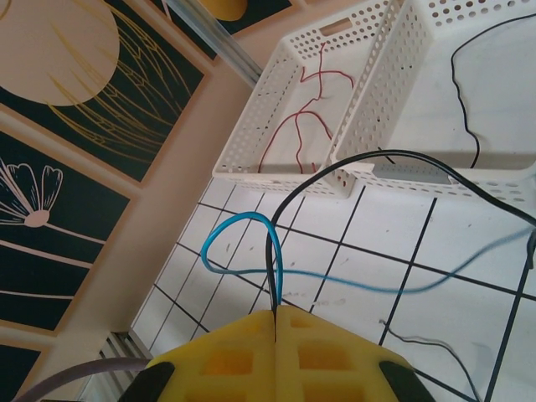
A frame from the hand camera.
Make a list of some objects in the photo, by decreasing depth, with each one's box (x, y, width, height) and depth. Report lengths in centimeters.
1. framed flower picture: [0, 0, 205, 182]; 66.3 cm
2. framed flower picture: [0, 131, 129, 201]; 64.8 cm
3. white plastic basket: [213, 0, 186, 198]; 58.9 cm
4. white plastic basket: [333, 0, 203, 209]; 47.1 cm

